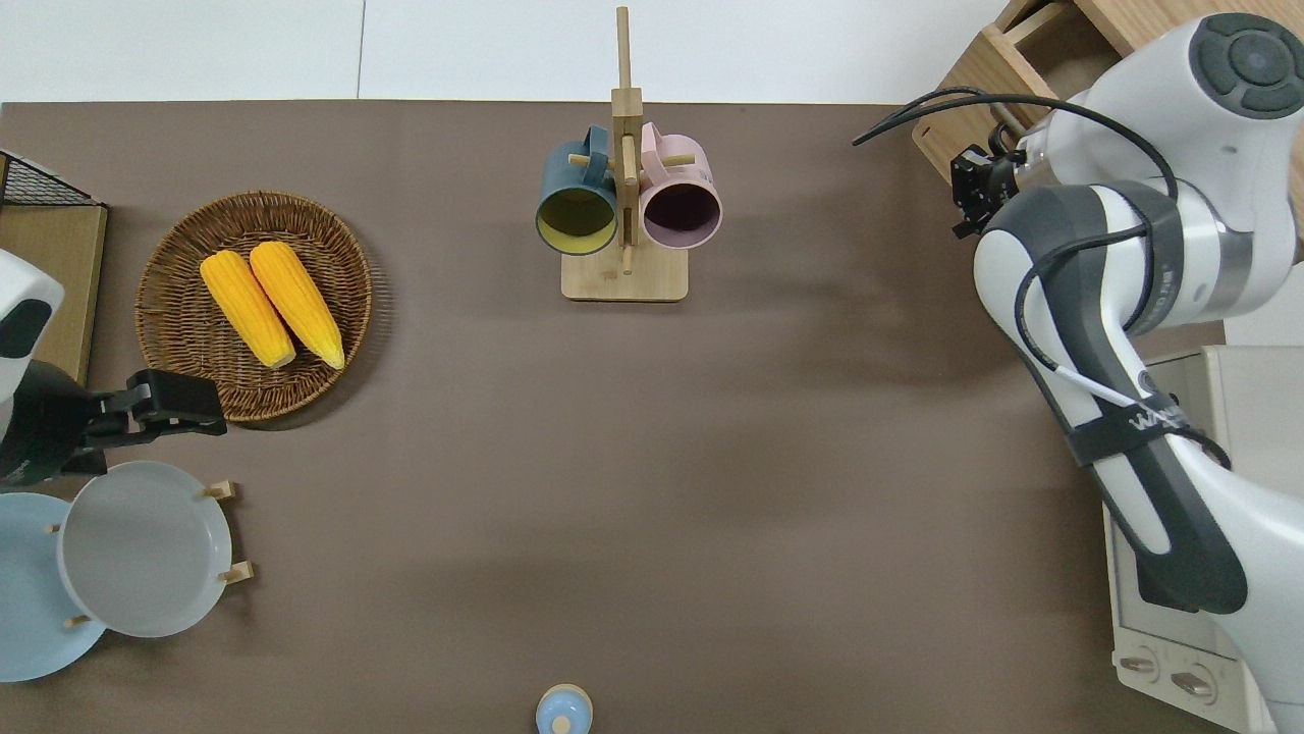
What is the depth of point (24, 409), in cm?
36.7
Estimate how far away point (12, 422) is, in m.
0.364
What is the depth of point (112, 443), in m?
0.437
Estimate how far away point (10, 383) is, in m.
0.348
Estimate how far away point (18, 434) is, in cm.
36.5
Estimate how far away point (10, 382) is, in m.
0.347
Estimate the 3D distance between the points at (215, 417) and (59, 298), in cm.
13.4
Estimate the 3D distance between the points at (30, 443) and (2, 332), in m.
0.071
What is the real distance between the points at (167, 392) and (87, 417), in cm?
4.1
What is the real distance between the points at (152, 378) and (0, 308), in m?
0.099
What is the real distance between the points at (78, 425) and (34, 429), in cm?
2.8
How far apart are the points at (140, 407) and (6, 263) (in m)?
0.114
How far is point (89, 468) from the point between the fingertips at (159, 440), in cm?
4.5
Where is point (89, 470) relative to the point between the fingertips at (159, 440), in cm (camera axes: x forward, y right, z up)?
-1.8, -3.7, -1.9
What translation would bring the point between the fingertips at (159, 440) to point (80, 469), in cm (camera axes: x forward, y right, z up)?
-2.6, -3.7, -1.7
